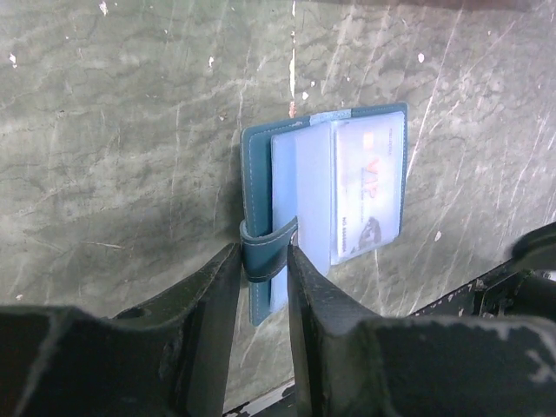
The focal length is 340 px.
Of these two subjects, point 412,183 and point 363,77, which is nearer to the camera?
point 363,77

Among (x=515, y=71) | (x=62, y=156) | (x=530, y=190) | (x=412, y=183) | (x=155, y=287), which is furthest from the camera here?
(x=530, y=190)

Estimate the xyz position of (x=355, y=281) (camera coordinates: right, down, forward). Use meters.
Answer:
(0.061, 0.054, 0.262)

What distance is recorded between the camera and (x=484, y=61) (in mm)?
295

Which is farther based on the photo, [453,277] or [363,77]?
[453,277]

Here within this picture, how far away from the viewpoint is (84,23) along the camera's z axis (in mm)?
129

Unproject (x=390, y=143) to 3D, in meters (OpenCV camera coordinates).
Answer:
(0.077, -0.045, 0.230)

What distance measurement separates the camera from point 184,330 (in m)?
0.065

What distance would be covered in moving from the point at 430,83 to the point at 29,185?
26.4 centimetres

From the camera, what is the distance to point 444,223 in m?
0.318

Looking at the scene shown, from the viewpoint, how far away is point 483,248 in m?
0.383

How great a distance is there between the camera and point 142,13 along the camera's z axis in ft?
0.456

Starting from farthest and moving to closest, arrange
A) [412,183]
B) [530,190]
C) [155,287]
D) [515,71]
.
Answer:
[530,190] → [515,71] → [412,183] → [155,287]

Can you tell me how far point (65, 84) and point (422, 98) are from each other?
9.19 inches

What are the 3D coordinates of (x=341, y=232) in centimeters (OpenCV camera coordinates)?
(4.2, 1.4, 22.1)

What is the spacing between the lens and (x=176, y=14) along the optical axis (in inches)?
5.77

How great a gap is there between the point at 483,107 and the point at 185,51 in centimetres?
28.3

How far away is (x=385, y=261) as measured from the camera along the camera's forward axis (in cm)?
27.8

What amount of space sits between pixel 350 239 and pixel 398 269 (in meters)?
0.090

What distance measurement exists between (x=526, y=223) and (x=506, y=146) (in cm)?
14.7

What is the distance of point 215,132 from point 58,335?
5.83 inches

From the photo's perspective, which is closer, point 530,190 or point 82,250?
point 82,250

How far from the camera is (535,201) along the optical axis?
17.47 inches
